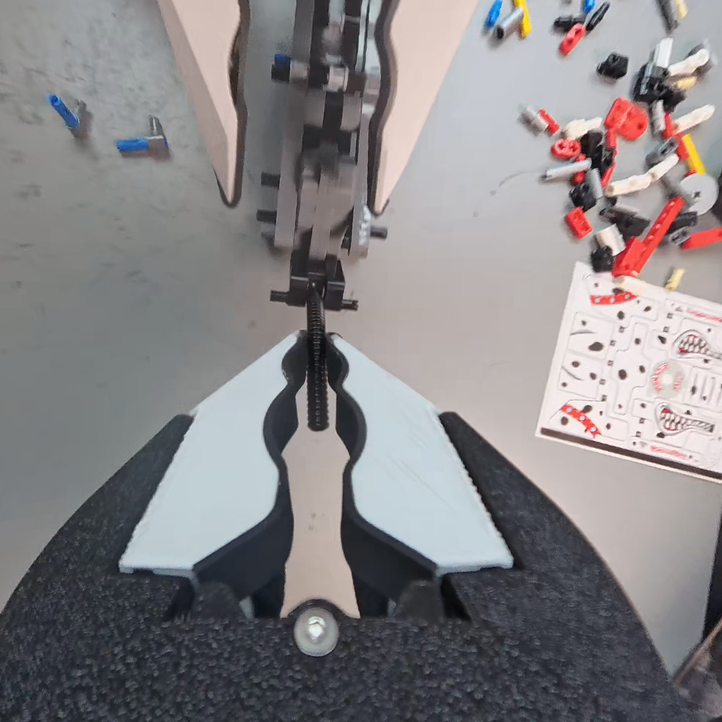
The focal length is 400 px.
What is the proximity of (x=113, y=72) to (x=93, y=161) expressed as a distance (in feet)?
0.151

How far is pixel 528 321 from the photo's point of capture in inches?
9.74

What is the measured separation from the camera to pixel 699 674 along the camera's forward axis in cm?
25.8

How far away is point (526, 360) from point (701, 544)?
6.68 inches

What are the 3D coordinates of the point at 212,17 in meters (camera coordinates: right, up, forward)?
(-0.039, 0.089, 0.103)

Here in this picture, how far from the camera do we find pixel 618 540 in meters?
0.261

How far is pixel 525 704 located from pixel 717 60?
14.62 inches

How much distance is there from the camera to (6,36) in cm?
18.4

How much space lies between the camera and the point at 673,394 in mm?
268

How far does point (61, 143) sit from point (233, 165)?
0.438ft

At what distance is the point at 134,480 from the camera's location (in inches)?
2.86

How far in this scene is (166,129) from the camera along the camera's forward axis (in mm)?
201

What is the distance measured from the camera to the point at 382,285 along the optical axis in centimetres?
22.7

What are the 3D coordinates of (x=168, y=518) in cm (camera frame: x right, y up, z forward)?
(-3.5, -2.8, 6.6)

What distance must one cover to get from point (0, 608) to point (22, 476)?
0.070 metres

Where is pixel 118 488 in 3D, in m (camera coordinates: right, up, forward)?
(-0.047, -0.025, 0.071)

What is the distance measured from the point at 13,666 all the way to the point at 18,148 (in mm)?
238

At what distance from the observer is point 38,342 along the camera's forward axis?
186mm
